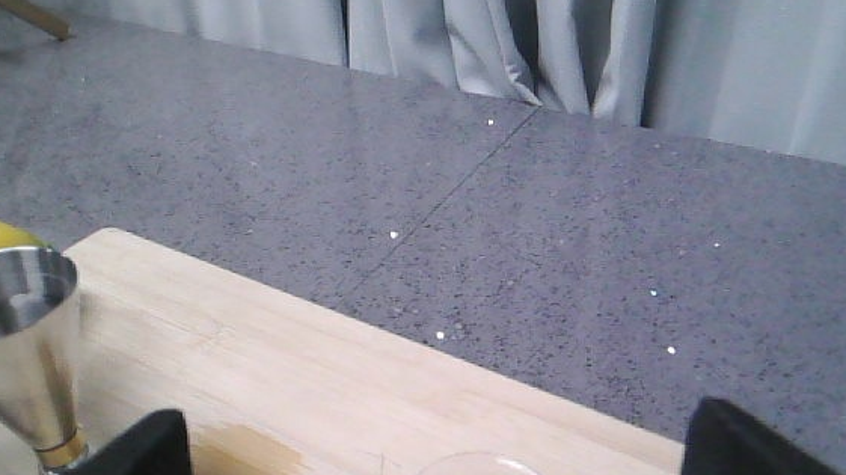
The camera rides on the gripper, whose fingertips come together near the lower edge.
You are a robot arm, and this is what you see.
Input: Does the wooden cutting board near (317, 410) lie on the left-hand or right-hand side of the gripper? Answer in JSON.
Output: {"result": "left"}
Input: how far are the fingertips from the cup near (15, 293) (inches)? Answer in JSON.
Output: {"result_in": 6.8}
Input: how much further forward from the fingertips to the wooden cutting board
Use inches. Answer in JSON.
Output: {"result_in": 7.3}
